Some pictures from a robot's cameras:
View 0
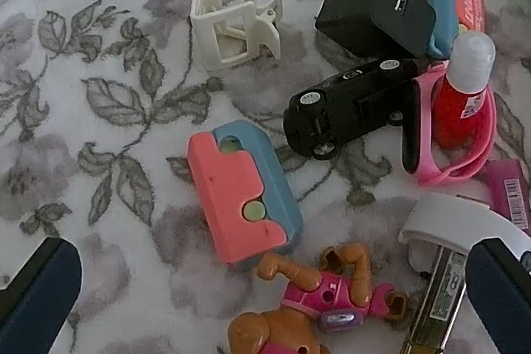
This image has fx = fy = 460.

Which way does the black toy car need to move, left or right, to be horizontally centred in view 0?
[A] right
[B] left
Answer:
B
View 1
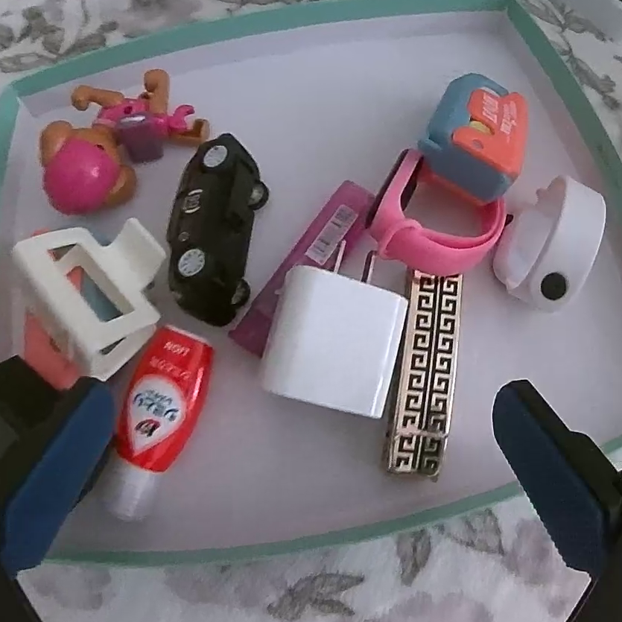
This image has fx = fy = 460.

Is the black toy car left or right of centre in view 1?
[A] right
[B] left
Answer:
B
